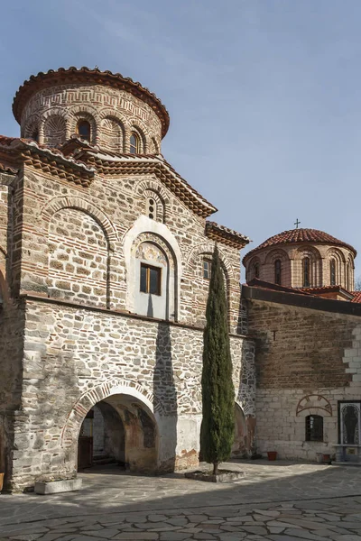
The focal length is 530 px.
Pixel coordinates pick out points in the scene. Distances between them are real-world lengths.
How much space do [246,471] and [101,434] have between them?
5.28 meters

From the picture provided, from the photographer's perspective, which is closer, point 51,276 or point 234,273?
point 51,276

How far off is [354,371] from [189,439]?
480cm

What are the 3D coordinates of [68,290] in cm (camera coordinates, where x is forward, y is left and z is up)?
(1133, 239, -43)

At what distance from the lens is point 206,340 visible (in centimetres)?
1250

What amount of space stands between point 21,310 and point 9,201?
2342mm

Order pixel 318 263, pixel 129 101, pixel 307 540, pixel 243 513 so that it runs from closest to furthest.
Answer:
pixel 307 540, pixel 243 513, pixel 129 101, pixel 318 263

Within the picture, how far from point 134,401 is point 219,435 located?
208 cm

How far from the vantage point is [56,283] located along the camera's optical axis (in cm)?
1114

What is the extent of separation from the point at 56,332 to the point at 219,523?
4955 mm

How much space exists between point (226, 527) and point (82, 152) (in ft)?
28.2

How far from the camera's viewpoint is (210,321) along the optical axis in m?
12.6

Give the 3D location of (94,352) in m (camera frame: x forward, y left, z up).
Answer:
(11.35, 1.84, -1.74)

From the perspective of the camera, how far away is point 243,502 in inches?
361

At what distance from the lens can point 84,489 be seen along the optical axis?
10.3m

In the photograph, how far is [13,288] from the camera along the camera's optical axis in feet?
34.8

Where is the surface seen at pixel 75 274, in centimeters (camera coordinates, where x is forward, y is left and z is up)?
(1155, 228, -9)

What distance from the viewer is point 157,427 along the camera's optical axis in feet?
40.9

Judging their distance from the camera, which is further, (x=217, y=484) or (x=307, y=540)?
(x=217, y=484)

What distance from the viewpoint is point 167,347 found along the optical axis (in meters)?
13.1

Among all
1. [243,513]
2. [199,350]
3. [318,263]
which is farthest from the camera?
[318,263]

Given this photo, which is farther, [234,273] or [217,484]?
[234,273]

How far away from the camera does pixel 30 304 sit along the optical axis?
1036 centimetres
